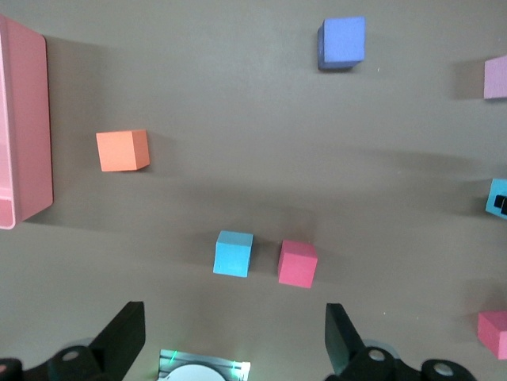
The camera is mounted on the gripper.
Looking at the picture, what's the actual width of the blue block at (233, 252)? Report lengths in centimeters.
approximately 5.9cm
